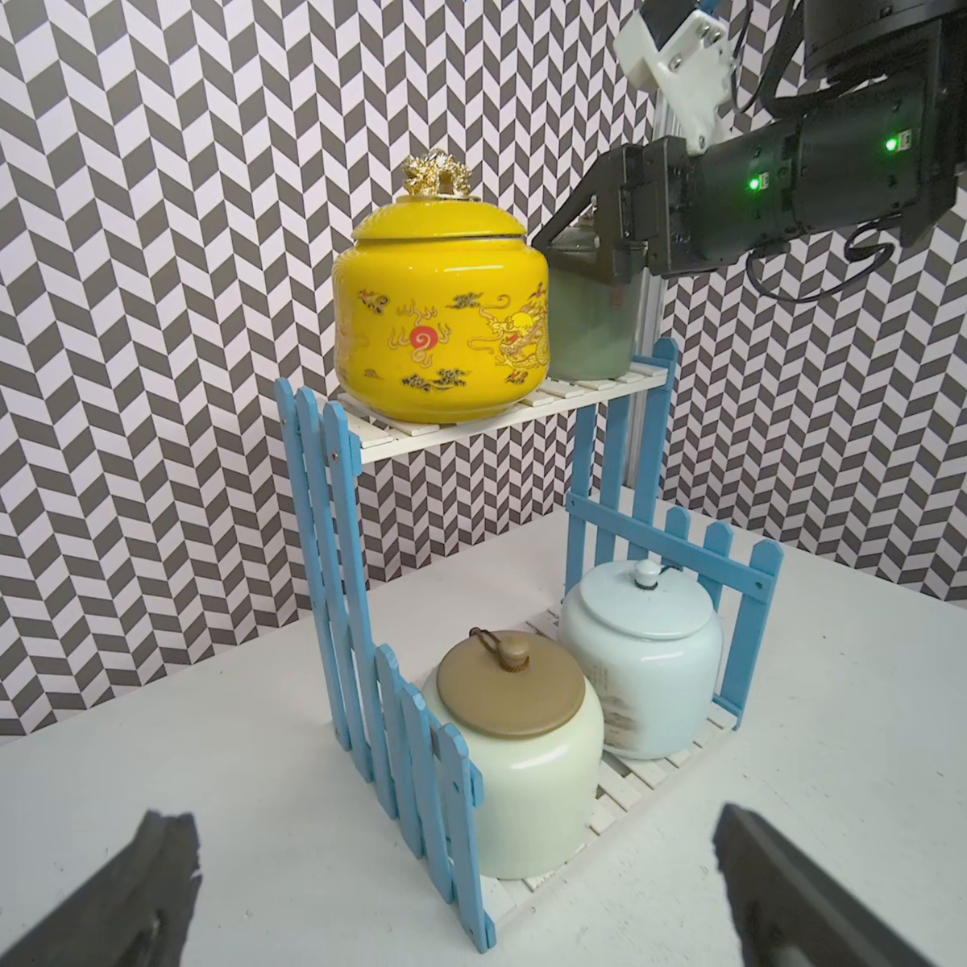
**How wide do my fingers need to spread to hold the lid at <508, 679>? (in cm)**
6.6 cm

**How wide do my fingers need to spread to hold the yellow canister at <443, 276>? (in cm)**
11.7 cm

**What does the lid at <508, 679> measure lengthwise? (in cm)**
9.6 cm

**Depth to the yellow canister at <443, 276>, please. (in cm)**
26.8 cm

